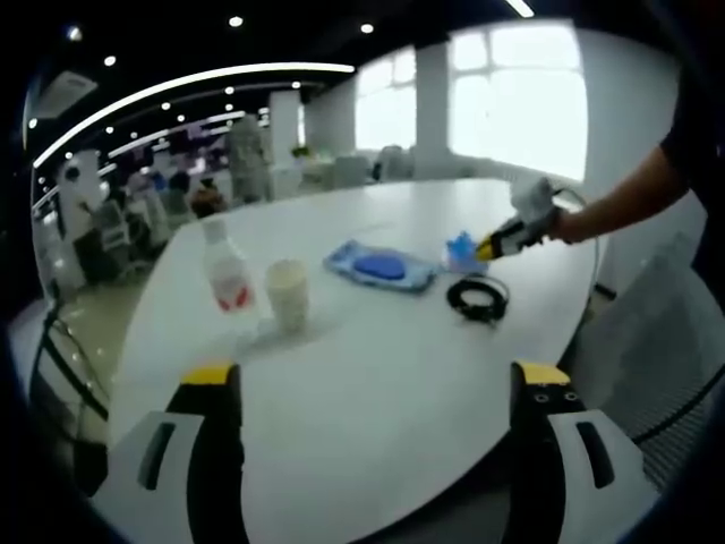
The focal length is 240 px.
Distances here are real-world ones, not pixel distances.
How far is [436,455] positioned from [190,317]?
421 millimetres

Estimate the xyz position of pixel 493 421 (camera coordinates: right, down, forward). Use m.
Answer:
(0.129, 0.164, 0.193)

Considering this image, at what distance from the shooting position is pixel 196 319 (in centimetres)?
32.8

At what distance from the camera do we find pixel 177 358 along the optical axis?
247 mm

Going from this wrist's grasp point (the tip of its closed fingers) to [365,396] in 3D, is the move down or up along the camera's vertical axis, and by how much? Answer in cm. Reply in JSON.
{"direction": "down", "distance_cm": 9.1}

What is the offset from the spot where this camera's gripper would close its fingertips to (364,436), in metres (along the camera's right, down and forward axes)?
(-0.005, 0.115, 0.067)

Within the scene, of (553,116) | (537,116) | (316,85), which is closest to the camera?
(553,116)

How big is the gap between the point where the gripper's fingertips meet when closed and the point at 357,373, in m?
0.160

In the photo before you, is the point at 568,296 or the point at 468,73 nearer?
the point at 568,296

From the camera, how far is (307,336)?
317 mm

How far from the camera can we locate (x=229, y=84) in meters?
3.255

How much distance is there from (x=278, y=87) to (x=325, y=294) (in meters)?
5.932

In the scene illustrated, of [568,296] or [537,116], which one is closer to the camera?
[568,296]

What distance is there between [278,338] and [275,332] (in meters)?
0.013

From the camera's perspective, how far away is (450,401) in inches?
8.77

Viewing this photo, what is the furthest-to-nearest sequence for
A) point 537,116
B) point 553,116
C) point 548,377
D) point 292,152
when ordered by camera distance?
point 292,152 > point 537,116 > point 553,116 > point 548,377

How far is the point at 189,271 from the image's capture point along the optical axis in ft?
1.536

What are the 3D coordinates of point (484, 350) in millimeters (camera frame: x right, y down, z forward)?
(150, 113, 284)

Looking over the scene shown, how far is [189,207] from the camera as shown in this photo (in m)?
1.777

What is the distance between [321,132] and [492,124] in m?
4.490

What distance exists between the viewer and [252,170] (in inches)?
86.33

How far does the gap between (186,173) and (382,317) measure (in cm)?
234.7

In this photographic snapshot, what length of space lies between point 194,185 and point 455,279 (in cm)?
240.9

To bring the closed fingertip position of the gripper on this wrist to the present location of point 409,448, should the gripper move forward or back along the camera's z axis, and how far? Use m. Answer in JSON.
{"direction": "forward", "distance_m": 0.054}

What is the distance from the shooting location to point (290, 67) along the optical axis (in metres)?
3.027

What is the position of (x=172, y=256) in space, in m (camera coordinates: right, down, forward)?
(-0.603, -0.029, 0.544)

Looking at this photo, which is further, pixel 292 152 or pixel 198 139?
pixel 292 152
